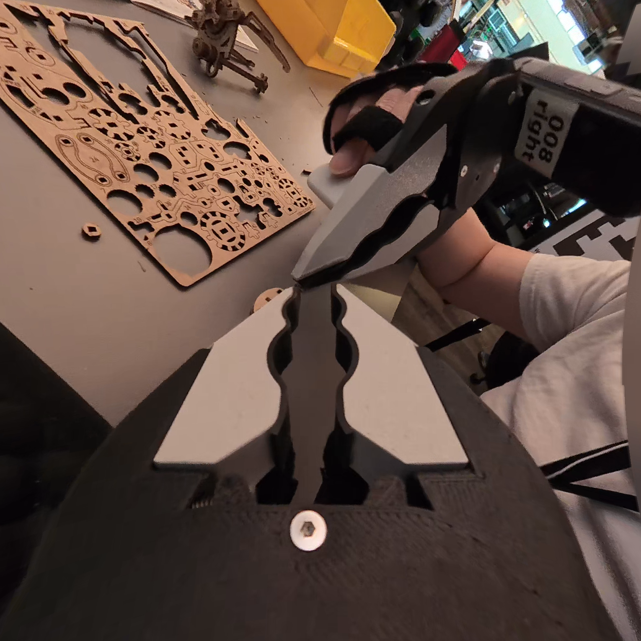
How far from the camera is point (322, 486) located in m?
0.17

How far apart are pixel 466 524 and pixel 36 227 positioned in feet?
0.59

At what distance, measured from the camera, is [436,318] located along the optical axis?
6.745 ft

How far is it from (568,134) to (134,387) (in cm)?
23.9

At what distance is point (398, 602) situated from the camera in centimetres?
4.3

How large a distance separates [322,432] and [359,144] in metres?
0.16

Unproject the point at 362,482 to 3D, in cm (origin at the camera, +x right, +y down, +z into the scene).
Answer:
(2.3, 9.1, 17.3)

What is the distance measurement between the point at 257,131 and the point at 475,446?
0.31 meters

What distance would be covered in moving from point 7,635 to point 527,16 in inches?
281.06

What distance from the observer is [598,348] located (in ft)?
0.93

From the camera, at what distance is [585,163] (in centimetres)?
15.4

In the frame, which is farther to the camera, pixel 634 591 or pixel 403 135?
pixel 634 591

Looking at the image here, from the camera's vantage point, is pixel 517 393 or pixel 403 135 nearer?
pixel 403 135

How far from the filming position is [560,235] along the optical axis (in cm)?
67.0

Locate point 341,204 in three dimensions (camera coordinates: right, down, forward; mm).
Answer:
(10, -56, 148)

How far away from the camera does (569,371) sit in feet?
0.94

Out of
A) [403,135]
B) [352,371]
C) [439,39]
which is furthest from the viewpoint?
[439,39]

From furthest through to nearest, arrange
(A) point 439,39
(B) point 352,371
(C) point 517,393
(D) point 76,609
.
(A) point 439,39 > (C) point 517,393 > (B) point 352,371 > (D) point 76,609

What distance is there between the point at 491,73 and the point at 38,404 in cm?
23.5

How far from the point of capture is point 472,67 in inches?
5.82

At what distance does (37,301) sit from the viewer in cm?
11.9

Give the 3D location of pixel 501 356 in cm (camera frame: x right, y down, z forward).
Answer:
(105.4, 21.0, 180.3)
